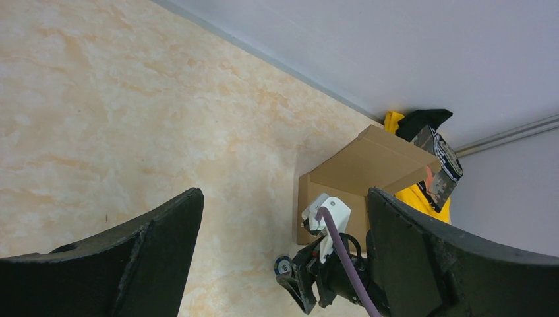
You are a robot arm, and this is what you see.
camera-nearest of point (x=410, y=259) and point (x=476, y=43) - Point (x=410, y=259)
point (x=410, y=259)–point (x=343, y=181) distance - 50.1 cm
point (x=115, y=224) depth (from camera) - 37.0 cm
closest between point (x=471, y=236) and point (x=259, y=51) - Point (x=471, y=236)
